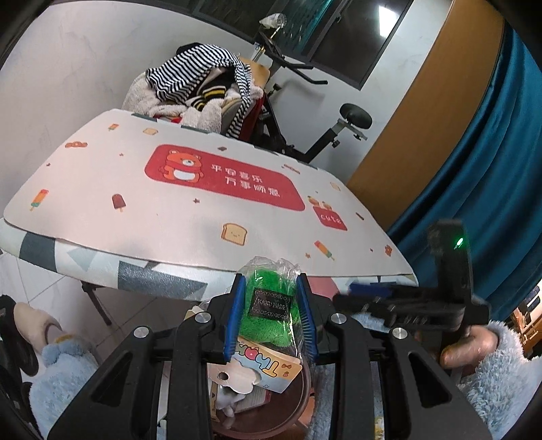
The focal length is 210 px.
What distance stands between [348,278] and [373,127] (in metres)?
1.23

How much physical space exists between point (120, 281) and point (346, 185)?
899mm

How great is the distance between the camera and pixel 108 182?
0.28 metres

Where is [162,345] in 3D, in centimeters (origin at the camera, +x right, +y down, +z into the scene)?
(-4.4, 4.9, 6.6)

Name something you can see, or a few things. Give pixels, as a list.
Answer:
- clear plastic packet (271, 305)
- brown round bin (298, 403)

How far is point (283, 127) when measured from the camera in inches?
57.39

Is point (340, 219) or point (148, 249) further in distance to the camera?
point (340, 219)

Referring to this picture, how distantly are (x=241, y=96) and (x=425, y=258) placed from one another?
996mm

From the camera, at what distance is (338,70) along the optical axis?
118.7cm

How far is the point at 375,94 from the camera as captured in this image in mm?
1067

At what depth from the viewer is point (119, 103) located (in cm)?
74.0

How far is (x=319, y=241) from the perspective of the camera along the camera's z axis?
16.80 inches

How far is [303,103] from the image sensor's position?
1.32m

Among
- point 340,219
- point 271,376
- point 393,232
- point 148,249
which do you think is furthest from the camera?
point 393,232

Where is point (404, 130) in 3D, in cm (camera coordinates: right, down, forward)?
(55.0, -38.8, 65.5)

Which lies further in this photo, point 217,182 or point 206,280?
point 217,182

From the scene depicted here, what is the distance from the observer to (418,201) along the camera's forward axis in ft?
2.33

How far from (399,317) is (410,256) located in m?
0.76
